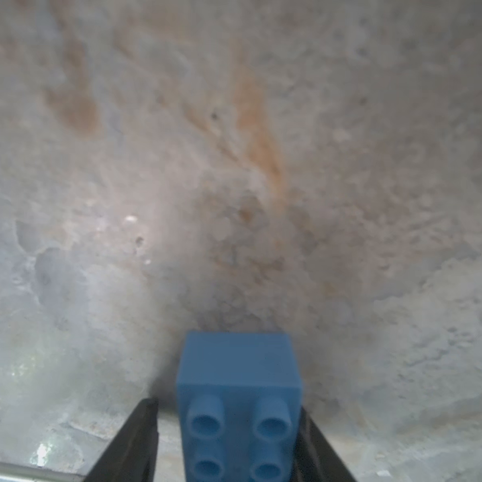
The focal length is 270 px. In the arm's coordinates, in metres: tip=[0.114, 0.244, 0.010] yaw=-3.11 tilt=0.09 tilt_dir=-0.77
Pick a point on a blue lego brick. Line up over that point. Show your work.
Blue lego brick: at (238, 380)
Going straight down, the gripper lands at: (220, 408)
Error right in the picture ~ 0.006 m
Error up in the picture ~ 0.029 m
Picture right, in the arm's axes = (cos(yaw), sin(yaw)) = (cos(-3.11), sin(-3.11)) = (-1.000, -0.032)
Picture up, in the arm's axes = (-sin(yaw), cos(yaw)) = (0.032, -1.000)
Move = error right * picture right + error up * picture up = 0.006 * (-1.000, -0.032) + 0.029 * (0.032, -1.000) = (-0.005, -0.029) m
Target = tip + move = (0.114, 0.244) + (-0.005, -0.029) = (0.109, 0.215) m
Length of the move = sqrt((-0.005)**2 + (-0.029)**2) = 0.029 m
Lined up already (within 0.02 m)? 0.029 >= 0.02, so no
